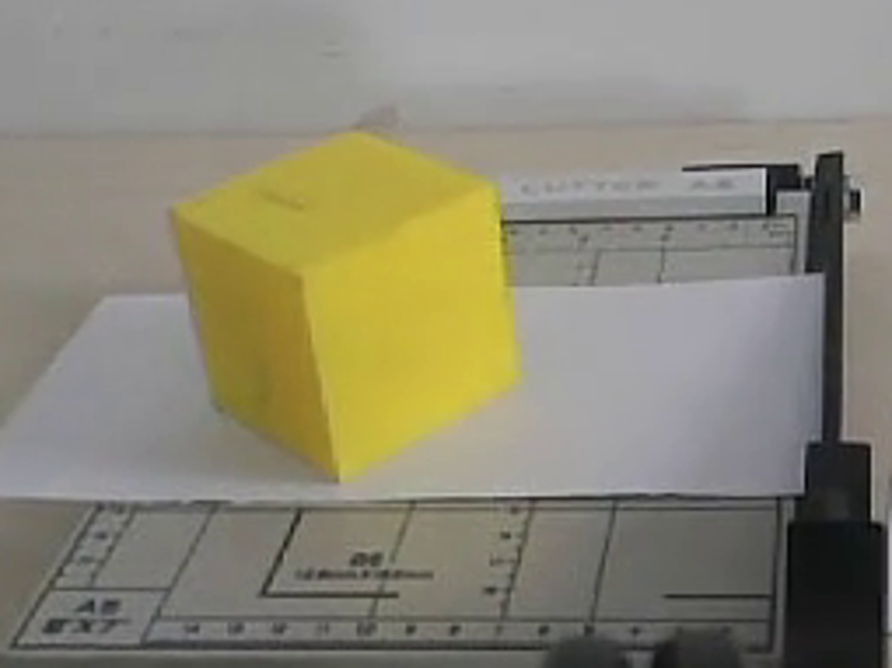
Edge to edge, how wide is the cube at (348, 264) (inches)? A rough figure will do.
3 in
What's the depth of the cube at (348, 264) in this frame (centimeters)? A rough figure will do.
41 cm
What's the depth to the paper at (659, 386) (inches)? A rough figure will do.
18 in
